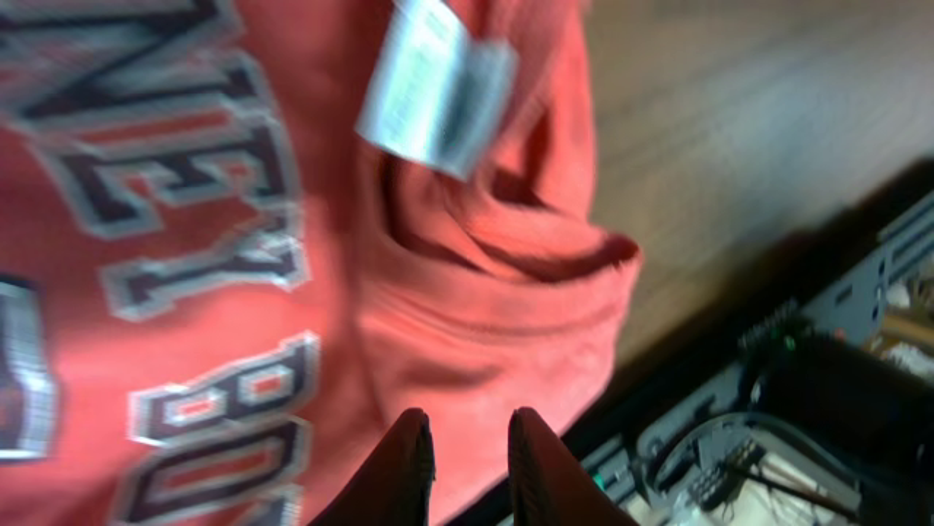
Input: How far to the left or right of where the gripper is pointing is the red cloth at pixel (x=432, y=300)? I need it in mm.
Output: 11 mm to the left
Input: What's the approach distance from the fingertips to the red cloth? I need it in mm.
Output: roughly 57 mm
